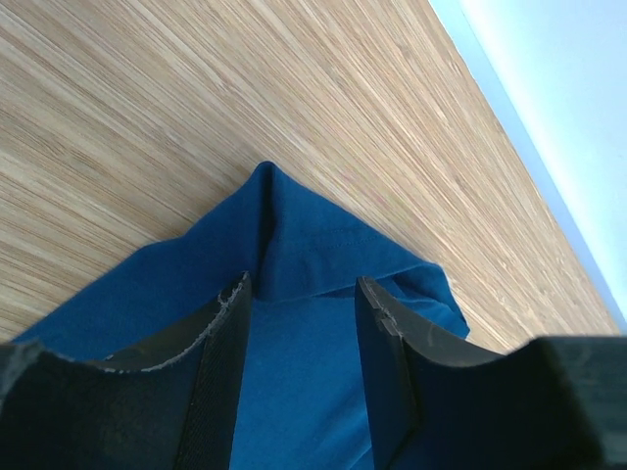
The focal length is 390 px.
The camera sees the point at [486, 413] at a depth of 2 in.
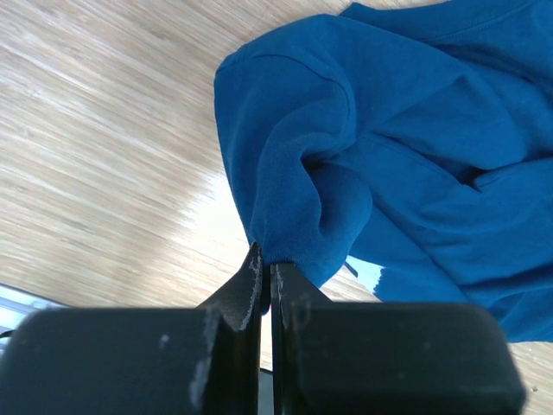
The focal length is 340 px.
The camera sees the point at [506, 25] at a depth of 10 in.
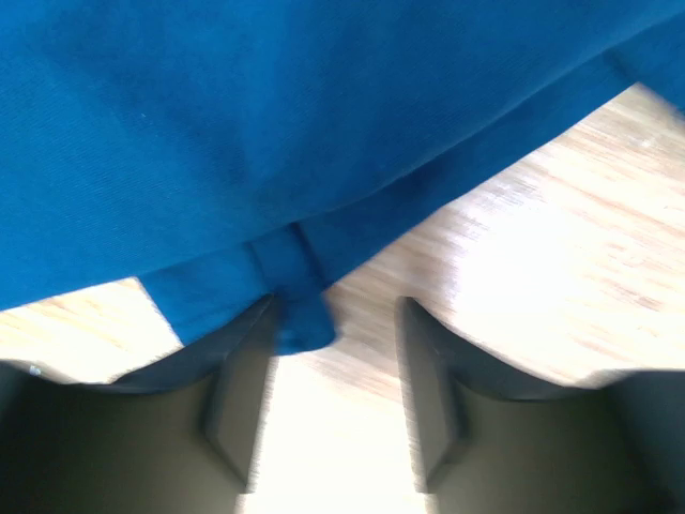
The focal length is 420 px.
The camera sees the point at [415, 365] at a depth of 4 in.
